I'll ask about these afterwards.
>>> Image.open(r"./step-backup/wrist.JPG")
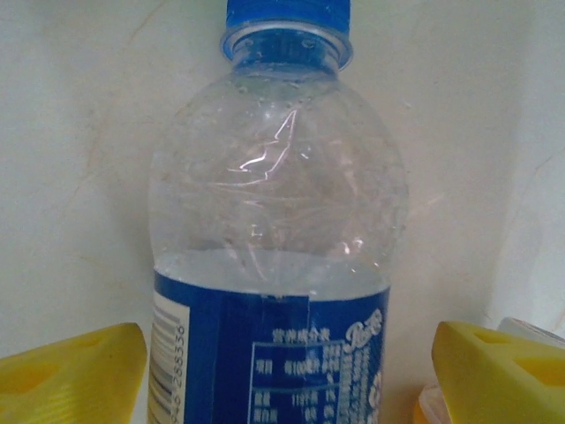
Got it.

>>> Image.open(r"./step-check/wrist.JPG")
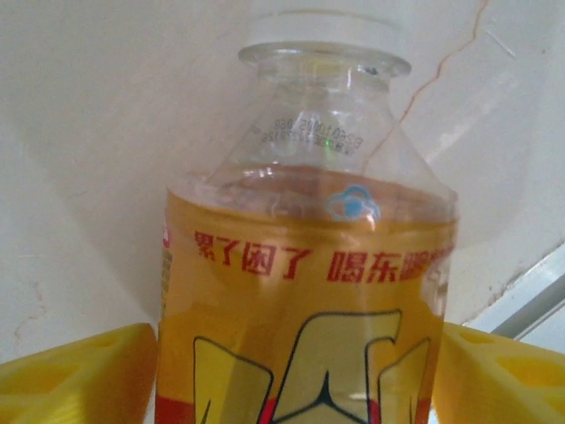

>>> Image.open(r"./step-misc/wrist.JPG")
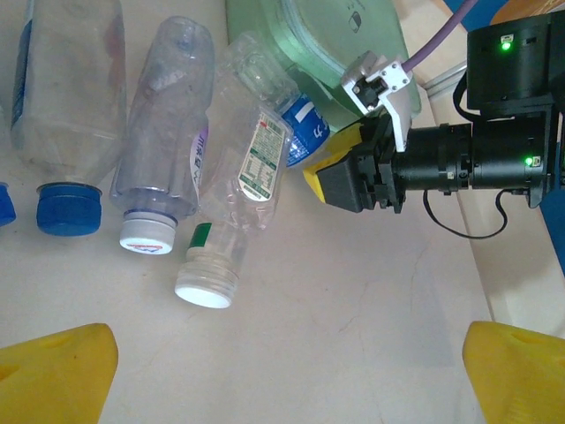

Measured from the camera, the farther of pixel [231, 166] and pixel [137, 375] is pixel [231, 166].
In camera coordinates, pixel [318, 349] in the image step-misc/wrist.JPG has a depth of 13.0 in.
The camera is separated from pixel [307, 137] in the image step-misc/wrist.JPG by 13.0 in.
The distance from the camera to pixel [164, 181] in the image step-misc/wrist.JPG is 8.4 in.
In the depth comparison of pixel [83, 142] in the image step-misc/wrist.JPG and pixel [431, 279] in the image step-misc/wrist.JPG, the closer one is pixel [83, 142] in the image step-misc/wrist.JPG.
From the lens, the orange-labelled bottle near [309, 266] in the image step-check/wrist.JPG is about 2.4 in away.
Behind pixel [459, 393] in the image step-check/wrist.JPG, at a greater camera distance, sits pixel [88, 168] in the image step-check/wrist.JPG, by 1.1 in.
